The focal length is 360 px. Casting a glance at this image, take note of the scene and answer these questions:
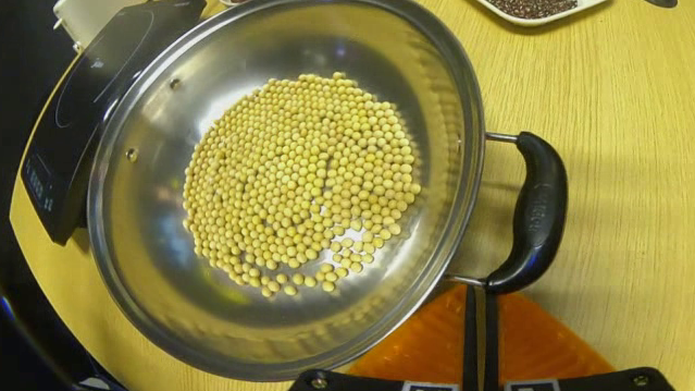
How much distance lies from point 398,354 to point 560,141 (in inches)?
7.20

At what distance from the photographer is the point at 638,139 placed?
0.560 feet

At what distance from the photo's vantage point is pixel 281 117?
0.834 ft

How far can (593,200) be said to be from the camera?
17.1 cm

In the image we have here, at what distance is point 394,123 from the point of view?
0.217m

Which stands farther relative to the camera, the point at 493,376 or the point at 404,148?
the point at 404,148

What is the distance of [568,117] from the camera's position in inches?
7.75

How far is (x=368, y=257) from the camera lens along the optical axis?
0.196 m

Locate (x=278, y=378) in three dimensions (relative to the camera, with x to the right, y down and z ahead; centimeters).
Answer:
(-3.6, 8.6, 12.7)

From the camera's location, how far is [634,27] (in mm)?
201

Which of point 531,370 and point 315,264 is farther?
point 315,264

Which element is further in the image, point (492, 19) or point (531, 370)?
point (492, 19)

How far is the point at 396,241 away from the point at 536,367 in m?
0.119

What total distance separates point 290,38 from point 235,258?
185 mm

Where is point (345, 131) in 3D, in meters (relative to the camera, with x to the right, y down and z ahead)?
(-0.002, -0.048, 0.231)

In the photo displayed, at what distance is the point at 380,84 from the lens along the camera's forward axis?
22.5 cm

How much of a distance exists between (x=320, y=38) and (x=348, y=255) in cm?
17.5
